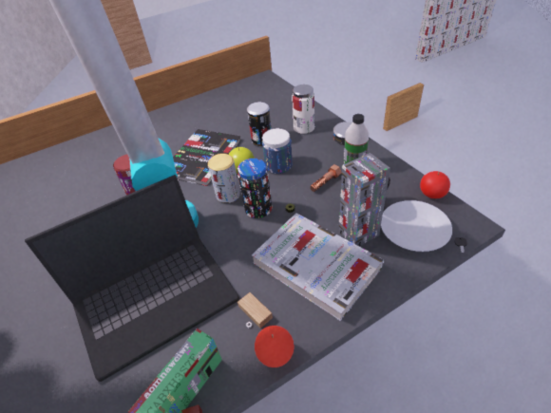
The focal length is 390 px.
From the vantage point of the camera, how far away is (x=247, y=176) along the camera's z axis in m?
0.900

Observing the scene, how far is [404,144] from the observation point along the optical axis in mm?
2520

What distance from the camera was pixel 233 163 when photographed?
98.1 cm

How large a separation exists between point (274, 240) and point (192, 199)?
0.297 meters

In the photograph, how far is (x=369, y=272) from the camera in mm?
821

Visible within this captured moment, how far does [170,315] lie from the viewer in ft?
2.642

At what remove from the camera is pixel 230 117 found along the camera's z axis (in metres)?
1.359

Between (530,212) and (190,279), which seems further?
(530,212)

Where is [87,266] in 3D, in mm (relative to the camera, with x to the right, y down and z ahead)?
(-396, 126, 825)

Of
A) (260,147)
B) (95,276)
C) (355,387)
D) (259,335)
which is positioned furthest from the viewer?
(355,387)

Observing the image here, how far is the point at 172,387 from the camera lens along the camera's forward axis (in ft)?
2.050

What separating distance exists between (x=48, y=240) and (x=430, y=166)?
2127 mm

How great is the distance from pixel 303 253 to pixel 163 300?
31.8cm

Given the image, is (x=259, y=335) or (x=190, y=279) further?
(x=190, y=279)

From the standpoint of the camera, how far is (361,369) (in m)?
1.521

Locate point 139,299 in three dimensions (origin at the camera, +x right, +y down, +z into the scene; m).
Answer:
(-0.294, 0.200, 0.839)

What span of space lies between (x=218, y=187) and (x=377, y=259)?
0.436 meters
